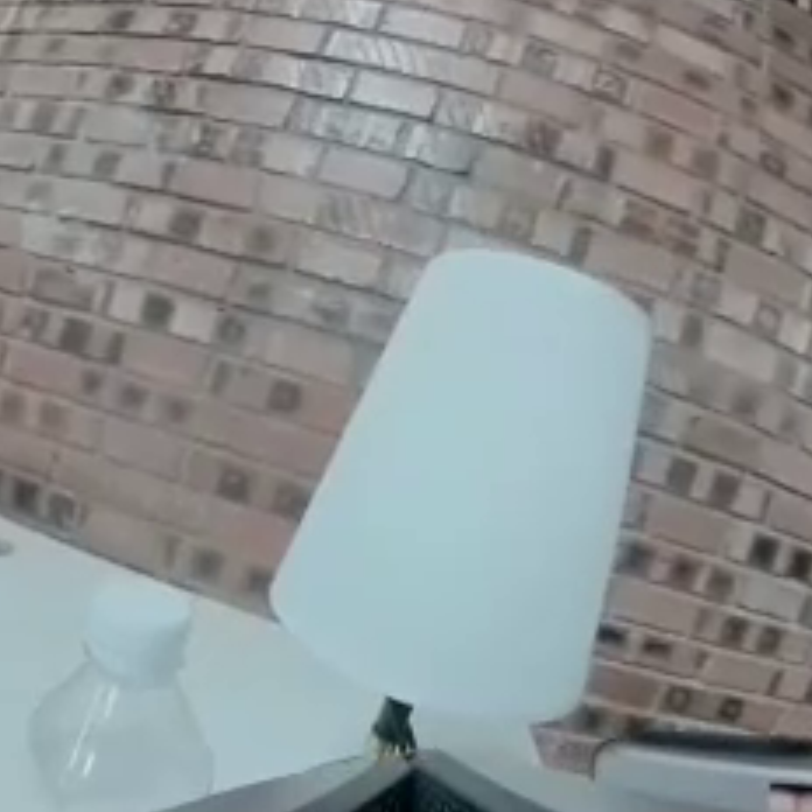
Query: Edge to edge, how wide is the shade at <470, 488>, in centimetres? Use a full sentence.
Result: To grasp the shade at <470, 488>, the gripper must open about 11.8 cm.
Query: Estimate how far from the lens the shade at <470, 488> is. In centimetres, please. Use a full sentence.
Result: Along the camera's viewing axis, the shade at <470, 488> is 18.7 cm out.
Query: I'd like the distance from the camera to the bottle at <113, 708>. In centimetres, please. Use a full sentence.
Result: The z-distance from the camera to the bottle at <113, 708> is 14.5 cm.
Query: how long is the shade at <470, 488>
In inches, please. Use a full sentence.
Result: The maximum extent of the shade at <470, 488> is roughly 6.7 in.
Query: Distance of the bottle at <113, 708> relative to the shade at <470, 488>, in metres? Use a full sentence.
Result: A straight line from the shade at <470, 488> to the bottle at <113, 708> would be 0.140 m long.
